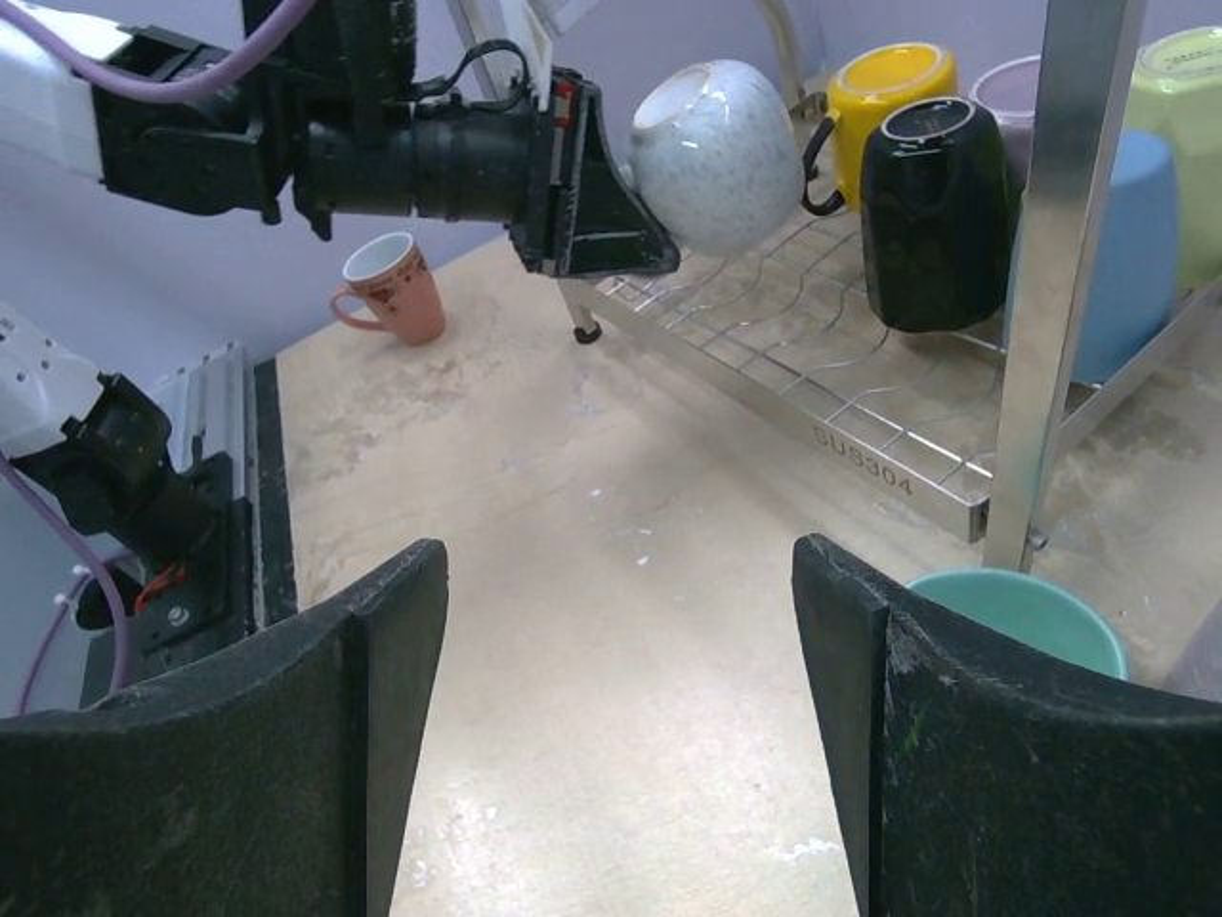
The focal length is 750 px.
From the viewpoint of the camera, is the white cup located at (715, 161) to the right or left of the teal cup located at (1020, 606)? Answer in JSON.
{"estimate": "left"}

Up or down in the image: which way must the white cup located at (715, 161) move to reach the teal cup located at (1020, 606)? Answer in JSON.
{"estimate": "down"}

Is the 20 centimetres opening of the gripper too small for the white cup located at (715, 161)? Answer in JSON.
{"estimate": false}

